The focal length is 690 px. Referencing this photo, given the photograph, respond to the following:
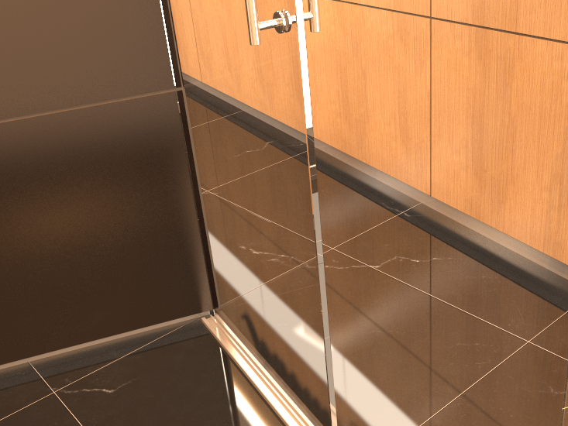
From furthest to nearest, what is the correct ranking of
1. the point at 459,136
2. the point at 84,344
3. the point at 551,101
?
the point at 459,136
the point at 84,344
the point at 551,101

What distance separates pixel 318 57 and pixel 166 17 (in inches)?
70.1

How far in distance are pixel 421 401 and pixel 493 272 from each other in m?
0.84

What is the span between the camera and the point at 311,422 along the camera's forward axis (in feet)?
6.73

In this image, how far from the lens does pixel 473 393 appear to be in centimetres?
219

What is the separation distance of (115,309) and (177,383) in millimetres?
378

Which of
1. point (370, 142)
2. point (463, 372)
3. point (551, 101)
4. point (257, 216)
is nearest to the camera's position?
point (257, 216)

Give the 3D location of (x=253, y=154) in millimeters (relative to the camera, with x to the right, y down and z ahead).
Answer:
(-81, -156, 1840)

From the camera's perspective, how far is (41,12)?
6.76ft

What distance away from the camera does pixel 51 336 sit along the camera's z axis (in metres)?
2.49

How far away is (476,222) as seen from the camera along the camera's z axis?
310 centimetres

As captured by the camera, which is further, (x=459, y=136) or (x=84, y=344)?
(x=459, y=136)

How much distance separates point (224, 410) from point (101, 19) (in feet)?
4.25

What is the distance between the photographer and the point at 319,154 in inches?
163

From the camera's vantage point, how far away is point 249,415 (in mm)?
2198

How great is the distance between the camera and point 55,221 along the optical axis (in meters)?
2.33

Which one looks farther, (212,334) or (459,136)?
(459,136)

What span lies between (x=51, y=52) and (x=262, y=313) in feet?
3.39

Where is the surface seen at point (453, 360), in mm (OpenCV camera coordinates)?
(580, 504, 2340)

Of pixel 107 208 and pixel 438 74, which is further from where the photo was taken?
pixel 438 74

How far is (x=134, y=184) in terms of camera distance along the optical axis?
7.75ft

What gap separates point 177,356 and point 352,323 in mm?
662

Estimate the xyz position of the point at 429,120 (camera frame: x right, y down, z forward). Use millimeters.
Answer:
(656, -416, 3097)
